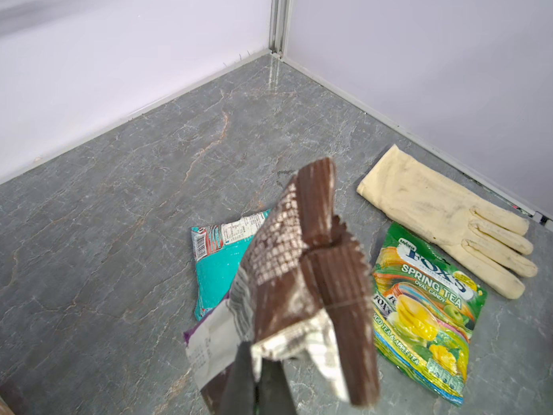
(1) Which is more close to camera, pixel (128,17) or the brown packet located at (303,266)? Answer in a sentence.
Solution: Looking at pixel (128,17) and the brown packet located at (303,266), what sits nearer the lens is the brown packet located at (303,266).
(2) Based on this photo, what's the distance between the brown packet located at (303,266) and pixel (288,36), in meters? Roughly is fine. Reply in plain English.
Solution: Straight-line distance, the brown packet located at (303,266) to pixel (288,36): 0.75 meters.
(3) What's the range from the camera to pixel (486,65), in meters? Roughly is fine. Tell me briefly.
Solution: Pixel (486,65) has a depth from the camera of 0.47 meters.
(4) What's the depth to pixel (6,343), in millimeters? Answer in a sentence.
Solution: Seen from the camera, pixel (6,343) lies at a depth of 286 millimeters.
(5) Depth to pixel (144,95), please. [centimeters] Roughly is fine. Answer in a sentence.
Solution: Relative to the camera, pixel (144,95) sits at a depth of 53 centimeters.
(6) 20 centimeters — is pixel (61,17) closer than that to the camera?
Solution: No.
